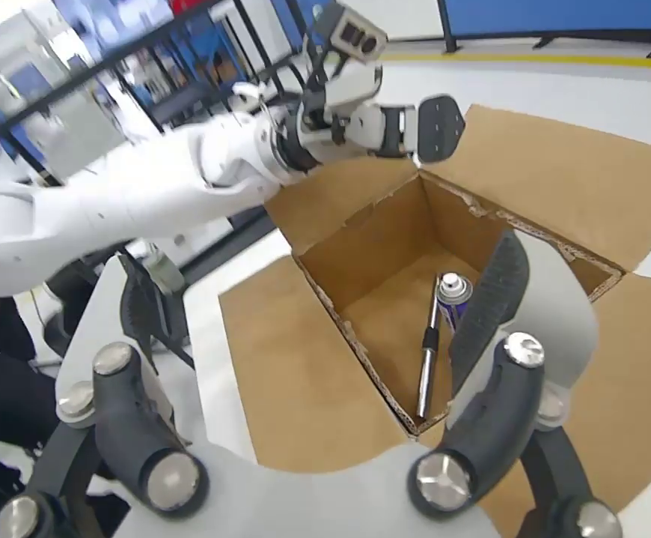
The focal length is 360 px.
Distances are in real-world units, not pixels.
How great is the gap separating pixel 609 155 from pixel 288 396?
402 mm

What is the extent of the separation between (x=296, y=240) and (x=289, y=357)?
0.183 meters

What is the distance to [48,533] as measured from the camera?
0.221 feet

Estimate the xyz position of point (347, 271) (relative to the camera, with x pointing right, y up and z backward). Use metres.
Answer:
(0.031, -0.011, -0.578)

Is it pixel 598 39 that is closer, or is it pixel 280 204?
pixel 280 204

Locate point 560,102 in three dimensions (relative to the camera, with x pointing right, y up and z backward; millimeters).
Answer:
(1178, 811, -1699)

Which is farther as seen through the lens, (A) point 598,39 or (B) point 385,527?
(A) point 598,39

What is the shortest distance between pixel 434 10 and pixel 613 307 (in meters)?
2.923

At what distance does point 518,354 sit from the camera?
0.246 ft

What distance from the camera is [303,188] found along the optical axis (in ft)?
1.716

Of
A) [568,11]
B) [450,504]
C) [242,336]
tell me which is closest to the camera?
[450,504]

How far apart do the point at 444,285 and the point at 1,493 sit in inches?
38.24

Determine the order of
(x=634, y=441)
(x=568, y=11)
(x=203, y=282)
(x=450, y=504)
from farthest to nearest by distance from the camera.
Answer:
(x=568, y=11)
(x=203, y=282)
(x=634, y=441)
(x=450, y=504)

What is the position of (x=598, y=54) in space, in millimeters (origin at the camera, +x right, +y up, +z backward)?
(1541, 1179, -1835)

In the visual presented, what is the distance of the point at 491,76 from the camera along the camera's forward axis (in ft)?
6.989

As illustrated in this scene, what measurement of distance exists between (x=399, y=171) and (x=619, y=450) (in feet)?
1.312

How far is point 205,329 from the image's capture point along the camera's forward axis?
0.712 metres

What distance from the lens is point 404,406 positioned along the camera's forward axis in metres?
0.479

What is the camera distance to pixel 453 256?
593 millimetres

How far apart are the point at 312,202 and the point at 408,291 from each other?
0.209 meters

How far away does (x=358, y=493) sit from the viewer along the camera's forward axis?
0.066m

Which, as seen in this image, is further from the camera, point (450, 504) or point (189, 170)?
point (189, 170)

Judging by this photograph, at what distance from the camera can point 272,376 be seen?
1.259 feet
